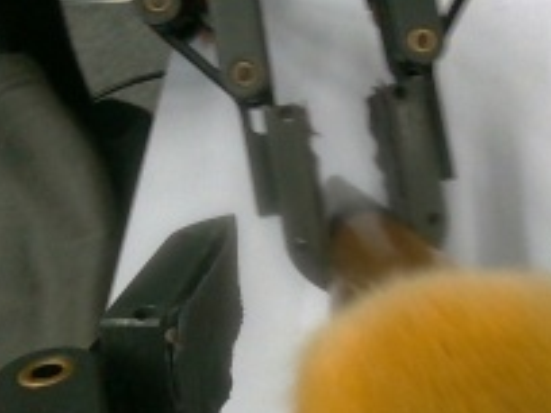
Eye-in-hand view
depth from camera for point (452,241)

0.234 metres.

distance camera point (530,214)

0.232 metres.

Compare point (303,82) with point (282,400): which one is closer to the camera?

Point (282,400).

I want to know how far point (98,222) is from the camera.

0.312 metres.

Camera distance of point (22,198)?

0.334 metres.

